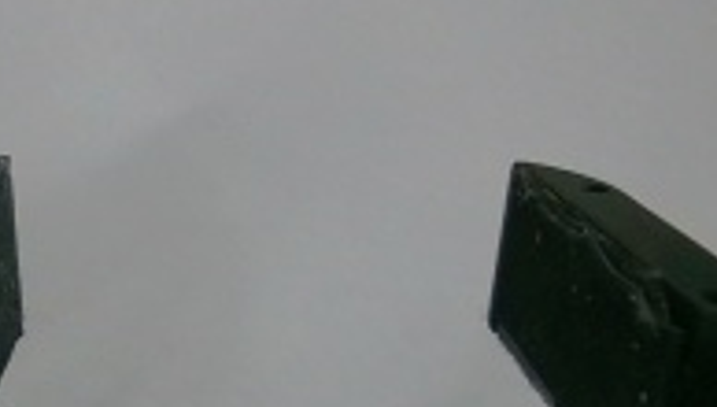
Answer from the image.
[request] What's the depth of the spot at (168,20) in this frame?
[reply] 215 millimeters
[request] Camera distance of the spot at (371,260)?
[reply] 206 millimeters
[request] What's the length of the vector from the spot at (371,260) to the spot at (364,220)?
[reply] 11 millimeters
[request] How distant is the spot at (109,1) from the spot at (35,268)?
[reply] 79 millimeters
